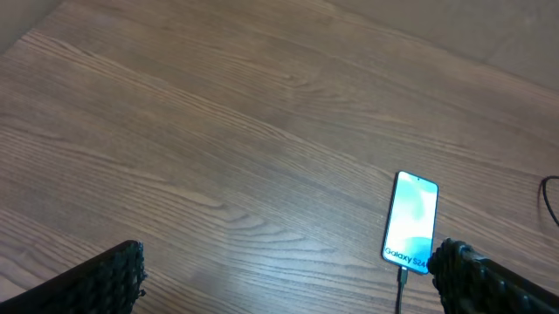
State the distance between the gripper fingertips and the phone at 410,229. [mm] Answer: around 422mm
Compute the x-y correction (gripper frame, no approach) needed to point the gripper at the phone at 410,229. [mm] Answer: 209mm right, then 231mm down
